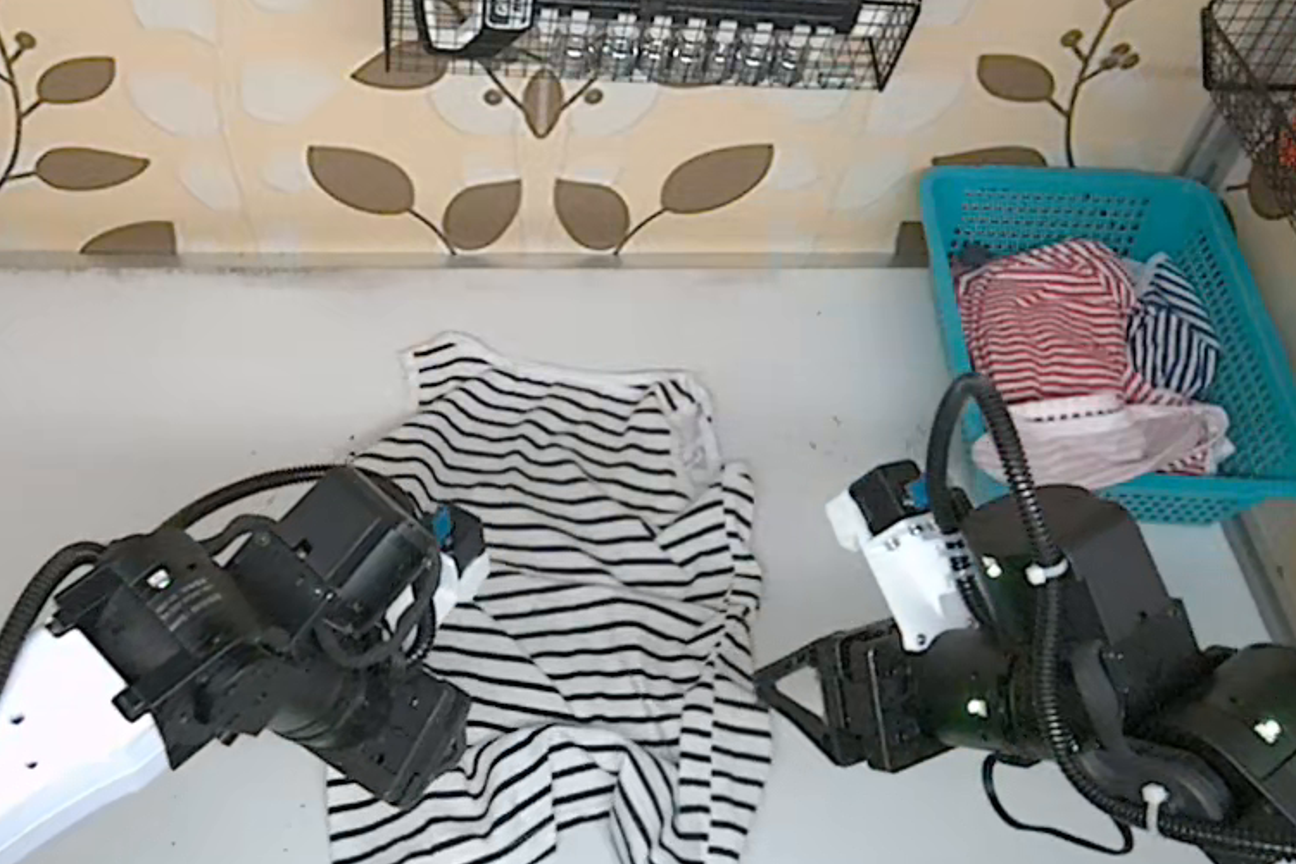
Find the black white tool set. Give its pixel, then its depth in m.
(648, 0), 0.849 m
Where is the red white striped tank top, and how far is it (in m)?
(1048, 326), 1.073 m
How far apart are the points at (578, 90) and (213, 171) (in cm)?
35.0
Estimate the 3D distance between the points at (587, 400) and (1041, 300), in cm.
40.4
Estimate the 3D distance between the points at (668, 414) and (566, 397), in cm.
9.0
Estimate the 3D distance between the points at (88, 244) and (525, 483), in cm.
51.3
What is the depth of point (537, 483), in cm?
106.0
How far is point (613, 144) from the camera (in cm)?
116.1
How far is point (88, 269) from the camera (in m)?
1.246
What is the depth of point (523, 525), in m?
1.041
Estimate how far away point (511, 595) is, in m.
0.998
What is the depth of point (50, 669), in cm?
48.2
